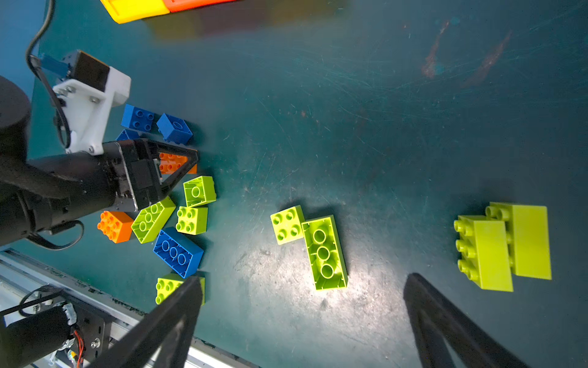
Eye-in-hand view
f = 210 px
After an up-down flip of the picture, where would the small green lego at x=286, y=220 sit relative to the lime brick at x=525, y=219: left or right?
left
If the lime brick at x=525, y=219 were pushed sideways until it fit snugly against the small green lego at x=286, y=220, which way would it travel in the photo, right or left?
left
